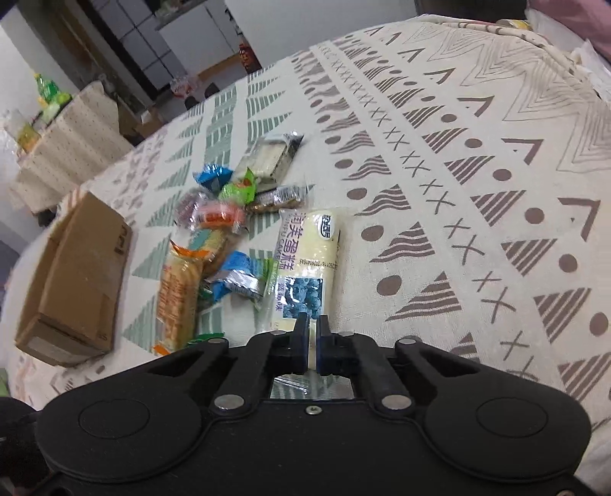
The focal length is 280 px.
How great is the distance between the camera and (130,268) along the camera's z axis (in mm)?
320

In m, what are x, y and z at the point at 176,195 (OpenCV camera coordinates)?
(-0.194, -0.078, 0.367)

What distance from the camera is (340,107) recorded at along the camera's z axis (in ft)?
1.06

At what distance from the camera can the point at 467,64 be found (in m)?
0.27

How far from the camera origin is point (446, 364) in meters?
0.07

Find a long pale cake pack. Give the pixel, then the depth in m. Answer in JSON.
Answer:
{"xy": [306, 263], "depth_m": 0.189}

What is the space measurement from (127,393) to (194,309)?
178mm

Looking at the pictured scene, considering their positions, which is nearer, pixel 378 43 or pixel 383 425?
pixel 383 425

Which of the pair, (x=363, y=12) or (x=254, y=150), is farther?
(x=363, y=12)

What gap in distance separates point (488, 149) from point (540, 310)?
0.488 feet

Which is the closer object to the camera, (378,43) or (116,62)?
(378,43)

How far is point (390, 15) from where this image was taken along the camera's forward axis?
3.559 ft

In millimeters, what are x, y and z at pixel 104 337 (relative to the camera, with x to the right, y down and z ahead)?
(-231, 97, 242)

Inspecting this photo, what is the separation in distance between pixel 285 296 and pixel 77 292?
24.2cm

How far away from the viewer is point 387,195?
8.86 inches

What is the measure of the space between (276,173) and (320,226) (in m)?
0.11

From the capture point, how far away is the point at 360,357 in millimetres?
82

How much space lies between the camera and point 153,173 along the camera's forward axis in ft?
1.49
